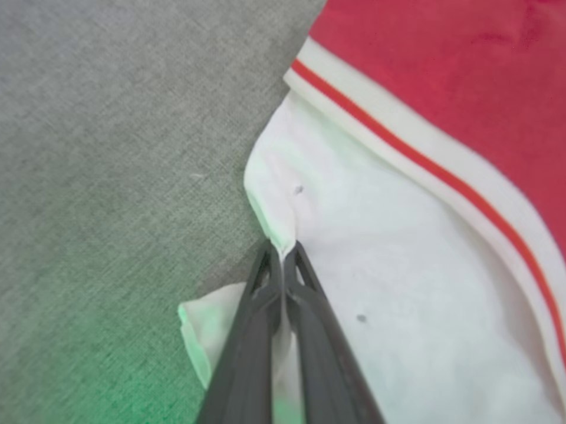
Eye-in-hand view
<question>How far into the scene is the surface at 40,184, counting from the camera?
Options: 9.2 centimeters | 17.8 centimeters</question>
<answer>9.2 centimeters</answer>
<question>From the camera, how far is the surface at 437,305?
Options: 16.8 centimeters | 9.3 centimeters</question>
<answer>9.3 centimeters</answer>
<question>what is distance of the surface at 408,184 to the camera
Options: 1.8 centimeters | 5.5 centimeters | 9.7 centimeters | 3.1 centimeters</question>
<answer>9.7 centimeters</answer>
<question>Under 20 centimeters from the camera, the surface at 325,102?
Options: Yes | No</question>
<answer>Yes</answer>
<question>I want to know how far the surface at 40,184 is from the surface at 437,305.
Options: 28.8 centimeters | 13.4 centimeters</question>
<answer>13.4 centimeters</answer>
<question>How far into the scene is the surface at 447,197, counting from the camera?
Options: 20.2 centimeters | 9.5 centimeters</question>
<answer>9.5 centimeters</answer>
